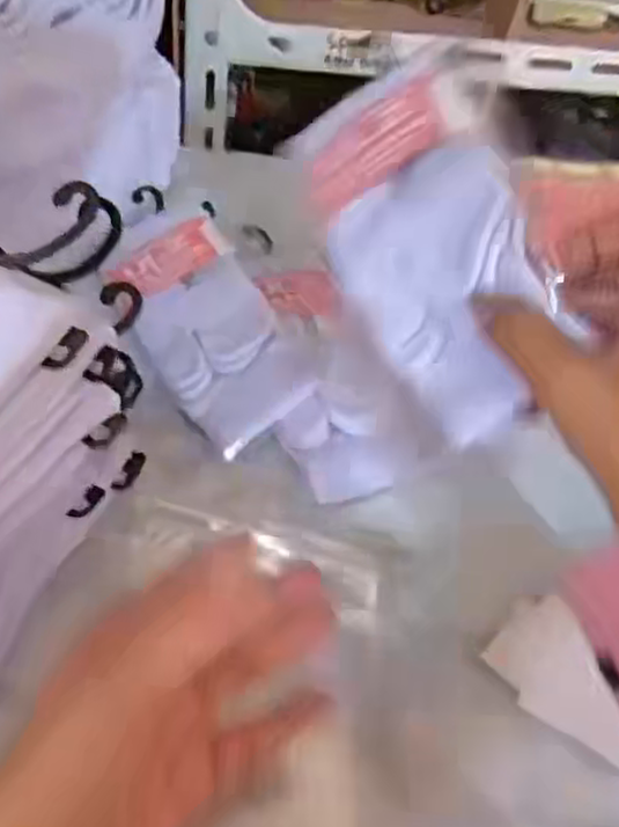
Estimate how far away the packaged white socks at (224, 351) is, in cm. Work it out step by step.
Edge pixels: (131, 228), (283, 420)
Real span ~ 14.2 cm
Span in pixels = sqrt((283 - 131)**2 + (420 - 228)**2) = 245 px
Focal length ~ 840 px
Distance = focal length * real span / span in pixels = 840 * 14.2 / 245 = 48.7 cm
